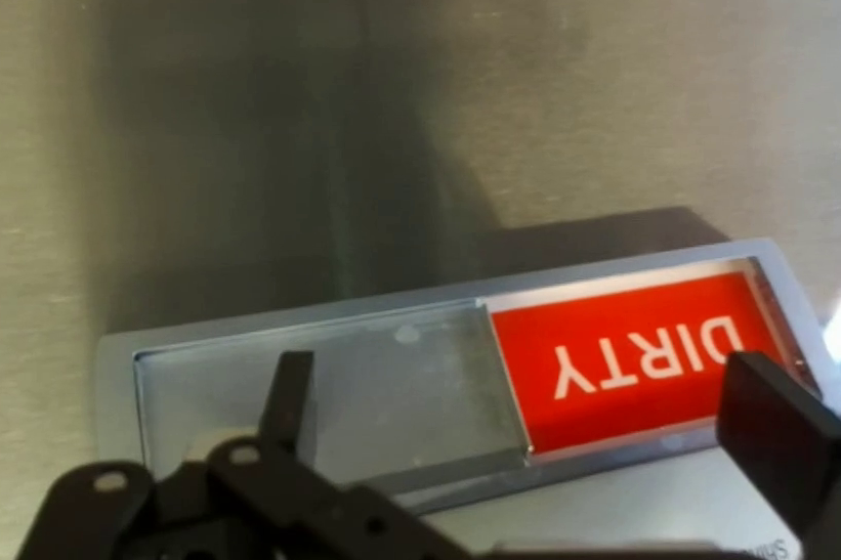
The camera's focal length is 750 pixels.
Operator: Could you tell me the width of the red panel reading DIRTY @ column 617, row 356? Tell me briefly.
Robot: Roughly 35 mm.
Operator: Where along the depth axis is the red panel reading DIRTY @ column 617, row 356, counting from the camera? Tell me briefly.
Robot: I'd say 187 mm.
